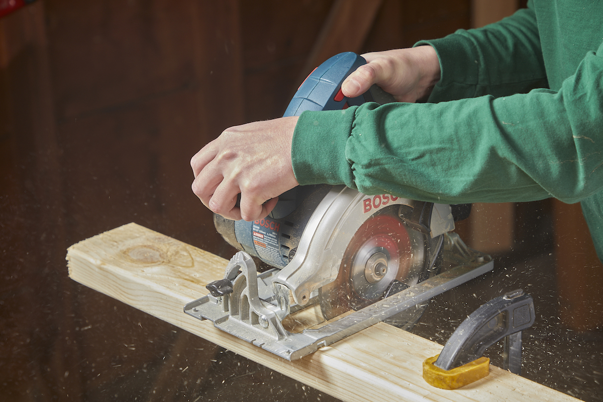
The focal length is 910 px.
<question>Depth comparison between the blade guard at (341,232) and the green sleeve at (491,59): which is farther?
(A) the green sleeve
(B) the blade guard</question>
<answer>(A) the green sleeve</answer>
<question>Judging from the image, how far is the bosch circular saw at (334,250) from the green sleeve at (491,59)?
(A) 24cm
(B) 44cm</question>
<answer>(B) 44cm</answer>
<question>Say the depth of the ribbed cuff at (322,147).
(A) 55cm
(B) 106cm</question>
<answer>(B) 106cm</answer>
